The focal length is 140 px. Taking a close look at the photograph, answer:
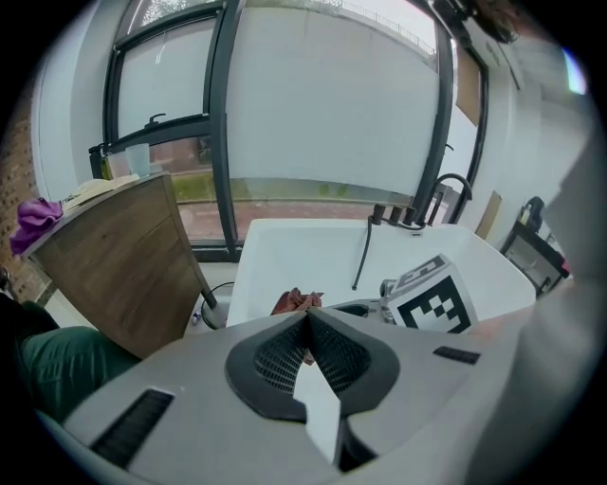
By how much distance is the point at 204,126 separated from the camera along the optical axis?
0.55 metres

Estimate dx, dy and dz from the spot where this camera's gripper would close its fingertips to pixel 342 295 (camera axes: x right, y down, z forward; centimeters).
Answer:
(16.6, 19.4, 50.6)

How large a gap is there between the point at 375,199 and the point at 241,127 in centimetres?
106.8

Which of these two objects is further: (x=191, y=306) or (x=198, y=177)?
(x=198, y=177)

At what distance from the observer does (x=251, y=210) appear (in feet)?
3.10

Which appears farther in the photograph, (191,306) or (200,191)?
(200,191)

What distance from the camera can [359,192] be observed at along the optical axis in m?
1.02

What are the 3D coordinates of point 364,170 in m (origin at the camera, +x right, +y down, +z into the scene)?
(0.427, -0.507, 0.915)

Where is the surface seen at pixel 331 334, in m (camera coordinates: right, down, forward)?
(0.016, 0.057, 0.077)

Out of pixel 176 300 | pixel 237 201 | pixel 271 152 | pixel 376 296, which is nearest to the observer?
pixel 176 300

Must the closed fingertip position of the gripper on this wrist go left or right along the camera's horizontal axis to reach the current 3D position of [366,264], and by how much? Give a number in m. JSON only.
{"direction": "right", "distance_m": 0.256}

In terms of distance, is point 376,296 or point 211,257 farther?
point 211,257

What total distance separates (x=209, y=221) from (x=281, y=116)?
32.87 inches

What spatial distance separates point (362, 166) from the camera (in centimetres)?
89.9

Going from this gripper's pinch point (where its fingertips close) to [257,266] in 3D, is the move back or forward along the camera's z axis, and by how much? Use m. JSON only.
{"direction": "forward", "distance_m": 0.215}

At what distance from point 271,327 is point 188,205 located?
44.56 inches

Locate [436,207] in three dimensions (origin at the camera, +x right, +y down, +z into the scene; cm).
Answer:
(69.4, -17.4, 58.4)

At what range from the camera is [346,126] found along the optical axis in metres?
0.73

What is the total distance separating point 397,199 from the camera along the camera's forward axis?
3.649ft

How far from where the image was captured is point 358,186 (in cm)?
98.1

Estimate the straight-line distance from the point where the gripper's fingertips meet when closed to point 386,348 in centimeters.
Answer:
6.6

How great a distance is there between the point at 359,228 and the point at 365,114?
80.7cm

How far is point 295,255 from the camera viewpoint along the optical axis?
1.631 feet

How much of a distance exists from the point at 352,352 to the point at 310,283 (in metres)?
0.51

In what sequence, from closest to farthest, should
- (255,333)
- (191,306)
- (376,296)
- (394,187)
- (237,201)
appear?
1. (255,333)
2. (191,306)
3. (376,296)
4. (237,201)
5. (394,187)

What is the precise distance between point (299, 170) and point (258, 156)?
0.26m

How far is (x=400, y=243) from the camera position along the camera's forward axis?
22.97 inches
